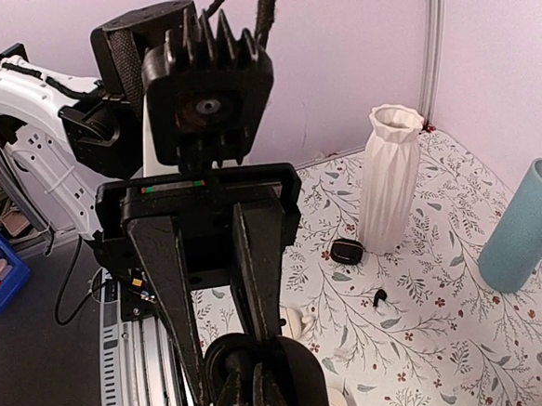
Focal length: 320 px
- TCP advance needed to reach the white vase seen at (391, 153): 0.30 metres
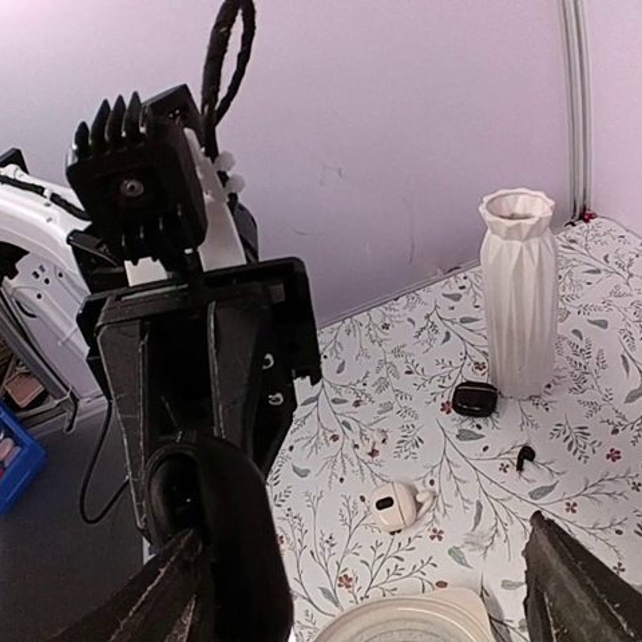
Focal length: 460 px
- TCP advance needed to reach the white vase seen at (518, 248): 0.32 metres
